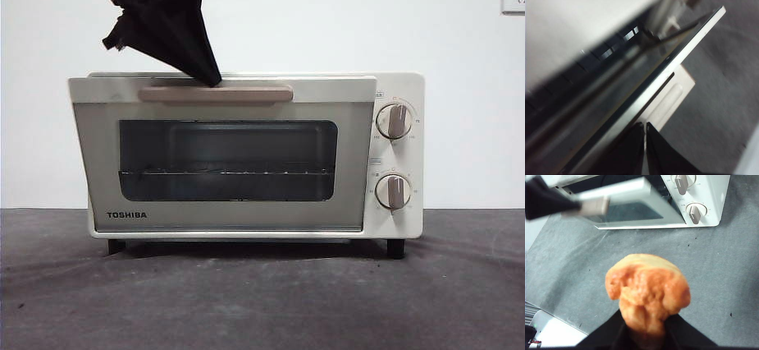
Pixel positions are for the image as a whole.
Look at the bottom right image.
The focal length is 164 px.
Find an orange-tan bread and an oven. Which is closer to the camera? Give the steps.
Orange-tan bread: at (647, 292), depth ≈ 7.7 cm
Oven: at (707, 197), depth ≈ 26.6 cm
Comparison: 7.7 < 26.6
Closer: orange-tan bread
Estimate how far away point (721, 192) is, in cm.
30.2
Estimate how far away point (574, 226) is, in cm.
66.8
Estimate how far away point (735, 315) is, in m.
0.269
